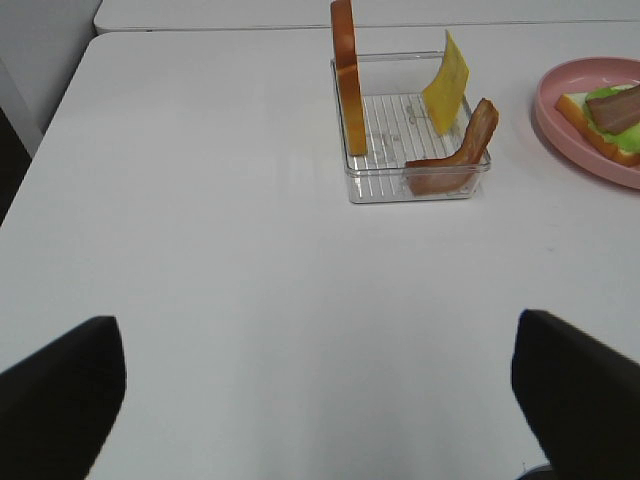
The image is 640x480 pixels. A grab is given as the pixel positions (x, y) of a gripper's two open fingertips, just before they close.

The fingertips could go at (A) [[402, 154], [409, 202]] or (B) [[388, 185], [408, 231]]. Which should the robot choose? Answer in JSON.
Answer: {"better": "A", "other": "off_balance"}

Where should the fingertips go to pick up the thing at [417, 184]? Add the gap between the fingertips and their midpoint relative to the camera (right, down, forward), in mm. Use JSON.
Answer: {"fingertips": [[406, 156], [419, 198]], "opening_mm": 59, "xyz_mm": [94, -40, 487]}

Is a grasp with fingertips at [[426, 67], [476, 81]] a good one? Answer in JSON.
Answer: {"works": true}

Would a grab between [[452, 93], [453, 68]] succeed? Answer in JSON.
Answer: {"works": false, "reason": "too_narrow"}

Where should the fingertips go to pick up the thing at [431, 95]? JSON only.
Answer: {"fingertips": [[430, 78], [475, 82]]}

